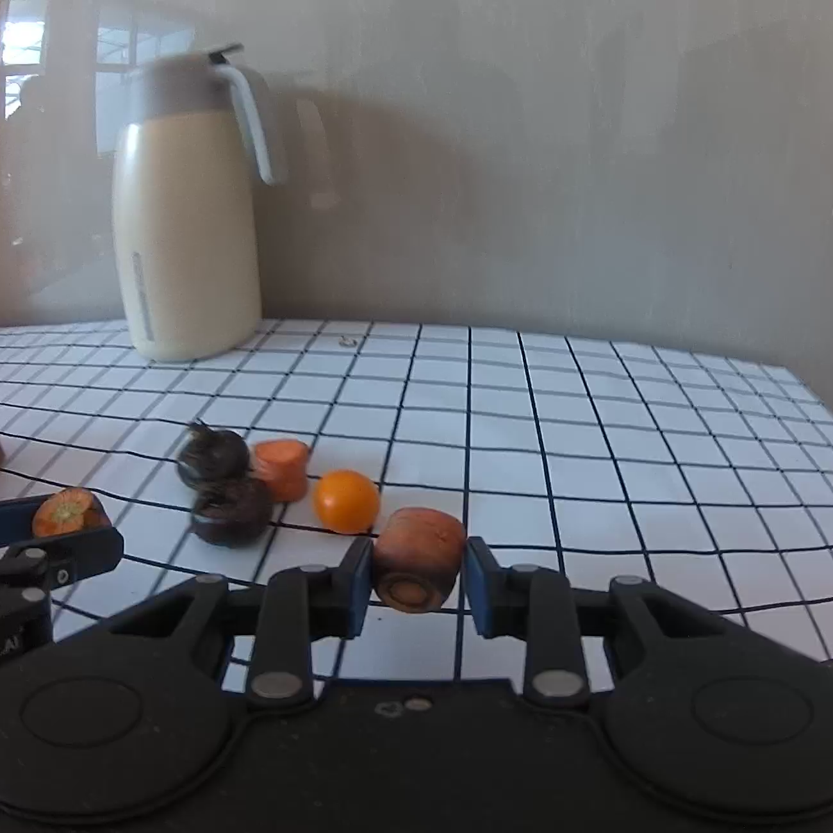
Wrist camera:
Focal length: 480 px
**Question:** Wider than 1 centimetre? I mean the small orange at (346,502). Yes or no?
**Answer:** Yes.

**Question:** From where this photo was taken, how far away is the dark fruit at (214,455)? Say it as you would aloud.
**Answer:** Twenty-five centimetres.

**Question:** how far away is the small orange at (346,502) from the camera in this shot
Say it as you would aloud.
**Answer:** Twenty-two centimetres.

